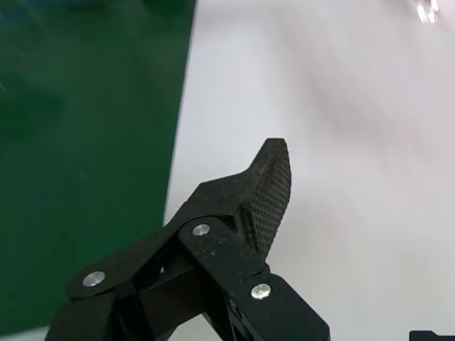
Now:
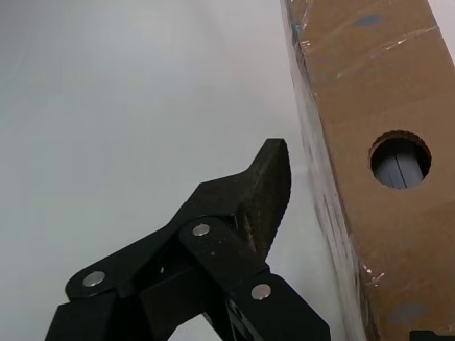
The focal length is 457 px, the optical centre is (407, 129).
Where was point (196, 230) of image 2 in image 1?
on the gripper
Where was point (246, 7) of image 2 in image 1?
[396, 292]
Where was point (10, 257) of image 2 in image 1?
out of view
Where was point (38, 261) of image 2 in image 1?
out of view
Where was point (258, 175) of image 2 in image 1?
on the gripper
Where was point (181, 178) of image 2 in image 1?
out of view
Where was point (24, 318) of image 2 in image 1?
out of view
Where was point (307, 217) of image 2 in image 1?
out of view
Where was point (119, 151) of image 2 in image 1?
out of view
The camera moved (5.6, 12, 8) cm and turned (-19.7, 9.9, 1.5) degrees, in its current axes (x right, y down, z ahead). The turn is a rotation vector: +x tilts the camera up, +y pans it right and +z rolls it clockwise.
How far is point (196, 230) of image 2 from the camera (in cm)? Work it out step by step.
In image 1: it moves with the camera, so can't triangulate
Estimated depth: about 9.9 cm
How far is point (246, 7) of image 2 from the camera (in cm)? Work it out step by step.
In image 1: (396, 292)
Lens distortion: small
With the camera's turn undone = (396, 292) rotated by (19.7, -9.9, -1.5) degrees = (320, 131)
Disparity in y = 131 - 7 = 124 px
Pixels from centre = 131 - 129 = 2 px
Depth = (focal length * move down - pixels from centre * move ahead) / disparity = (457 * 12 - 2 * 8) / 124 = (5484 - 16) / 124 = 5468 / 124 = 44.1 cm
